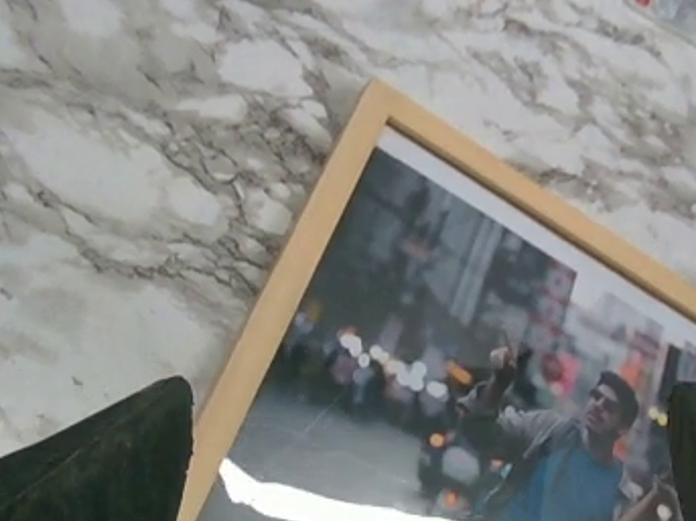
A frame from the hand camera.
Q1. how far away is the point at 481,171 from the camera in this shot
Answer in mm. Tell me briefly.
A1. Close to 526 millimetres.

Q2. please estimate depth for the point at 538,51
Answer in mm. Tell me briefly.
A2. Somewhere near 606 millimetres.

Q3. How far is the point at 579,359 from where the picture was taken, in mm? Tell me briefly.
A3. The point at 579,359 sits about 515 millimetres away.

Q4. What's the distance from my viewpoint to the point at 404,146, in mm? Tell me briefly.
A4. Approximately 516 millimetres.

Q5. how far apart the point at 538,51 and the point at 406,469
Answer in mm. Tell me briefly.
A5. 340 millimetres

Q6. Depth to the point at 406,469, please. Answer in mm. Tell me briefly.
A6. About 450 millimetres from the camera.

